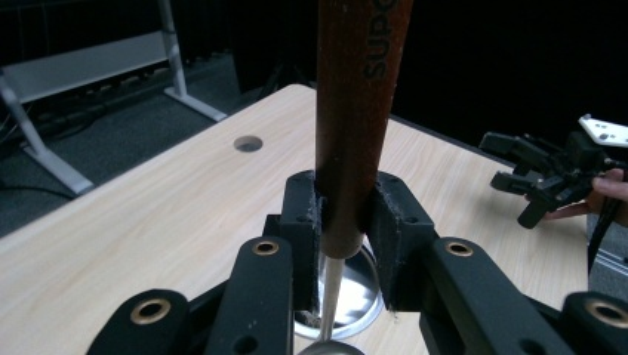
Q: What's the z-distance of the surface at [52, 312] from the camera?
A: 32.0 cm.
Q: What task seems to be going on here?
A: Using a handled utensil over a bowl
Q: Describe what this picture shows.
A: A black two-fingered gripper is at work above a light wood table, with a shiny metal dish below it and a person's hand holding another black device at the right.
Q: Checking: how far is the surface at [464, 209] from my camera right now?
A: 48.2 cm.
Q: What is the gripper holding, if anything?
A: A brown wooden handle with a metal shaft
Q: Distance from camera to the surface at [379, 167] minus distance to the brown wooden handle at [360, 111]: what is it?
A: 46.5 cm.
